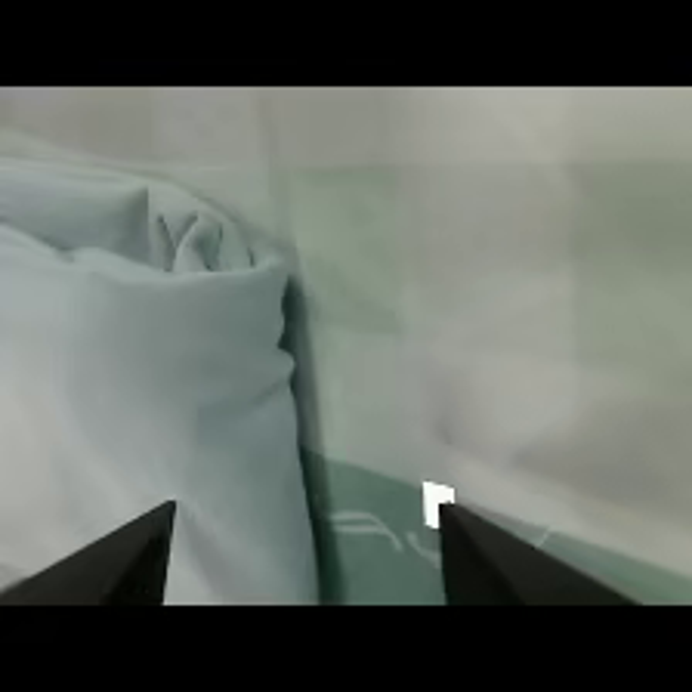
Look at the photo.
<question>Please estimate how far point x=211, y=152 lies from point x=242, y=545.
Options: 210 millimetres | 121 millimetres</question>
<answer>121 millimetres</answer>
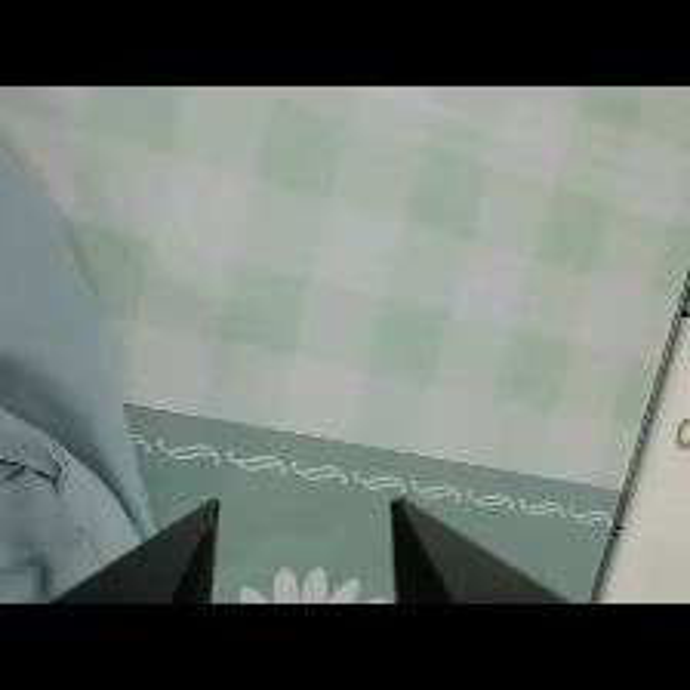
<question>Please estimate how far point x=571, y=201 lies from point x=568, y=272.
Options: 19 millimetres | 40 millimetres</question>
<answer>40 millimetres</answer>
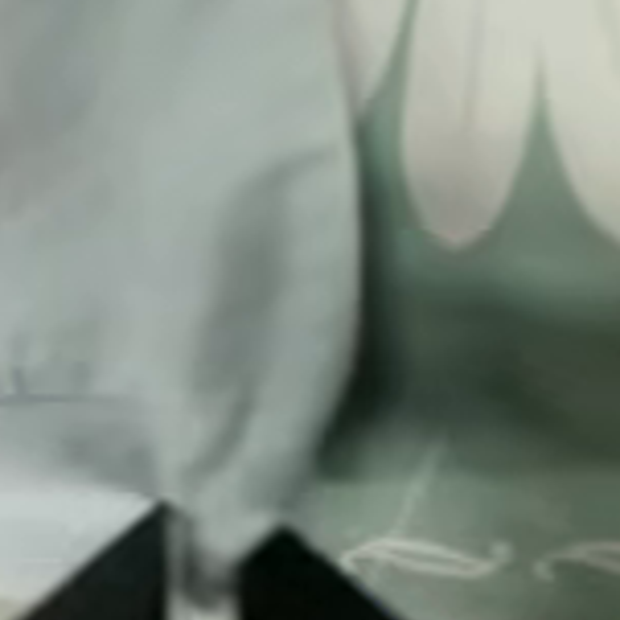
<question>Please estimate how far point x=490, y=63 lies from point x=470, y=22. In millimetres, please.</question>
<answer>6 millimetres.</answer>
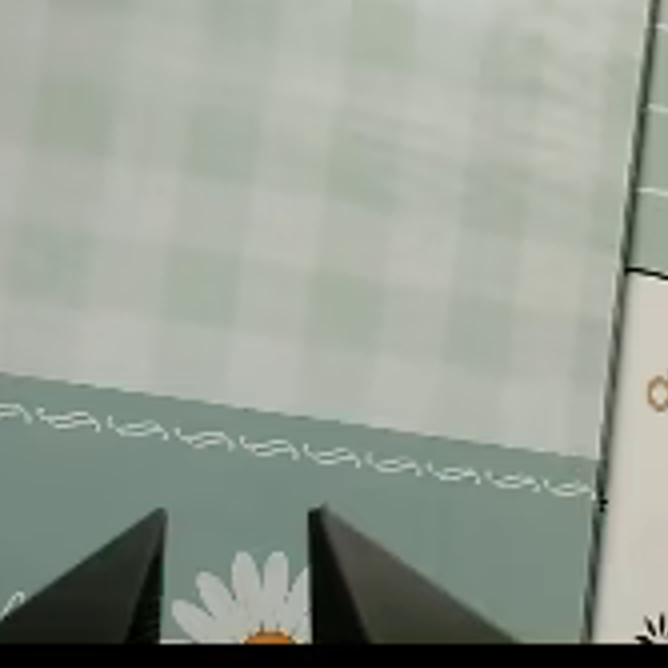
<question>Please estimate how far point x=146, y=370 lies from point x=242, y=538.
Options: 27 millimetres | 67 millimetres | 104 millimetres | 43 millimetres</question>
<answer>104 millimetres</answer>
